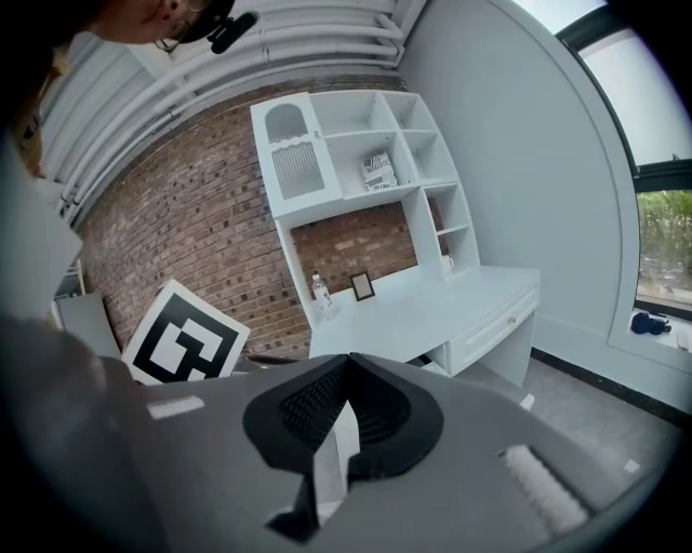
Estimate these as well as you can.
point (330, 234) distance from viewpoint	94.5cm.
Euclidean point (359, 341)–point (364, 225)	70.4cm.
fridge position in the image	No fridge in view.
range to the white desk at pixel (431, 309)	55.9cm.
